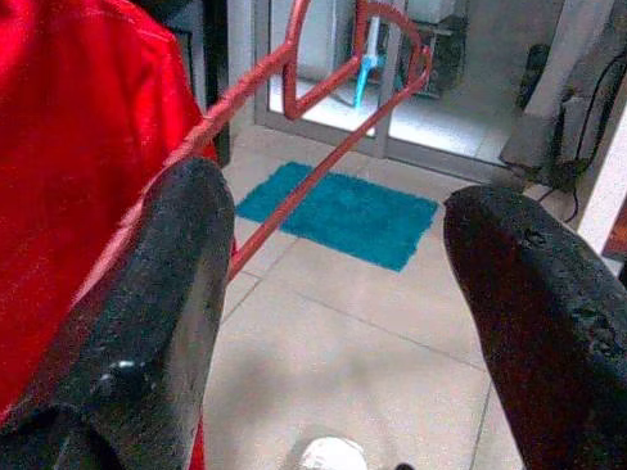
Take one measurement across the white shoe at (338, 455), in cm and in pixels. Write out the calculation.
True size ≈ 9.6 cm
Edge pixels: (302, 455), (362, 455)
Apparent size = 362 − 302 = 60 px
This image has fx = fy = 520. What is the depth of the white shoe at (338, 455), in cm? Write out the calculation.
Depth = focal length × true size ÷ apparent size = 520 × 9.6 ÷ 60 = 83.2 cm
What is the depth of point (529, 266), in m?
0.072
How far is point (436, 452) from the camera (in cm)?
85.4
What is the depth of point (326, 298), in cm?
112.9
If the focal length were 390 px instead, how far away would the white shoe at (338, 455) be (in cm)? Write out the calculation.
Depth = focal length × true size ÷ apparent size = 390 × 9.6 ÷ 60 = 62.4 cm
